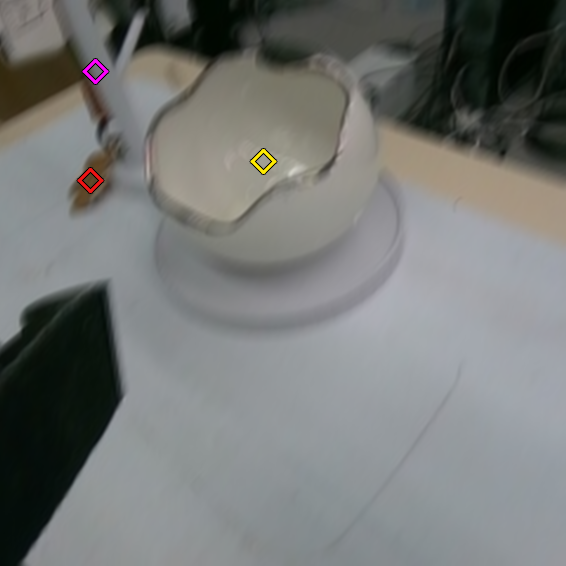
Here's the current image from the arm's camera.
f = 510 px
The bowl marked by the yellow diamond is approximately 4.8 in in width.
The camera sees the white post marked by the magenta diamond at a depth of 13.9 in.
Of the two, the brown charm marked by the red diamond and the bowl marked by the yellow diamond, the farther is the brown charm.
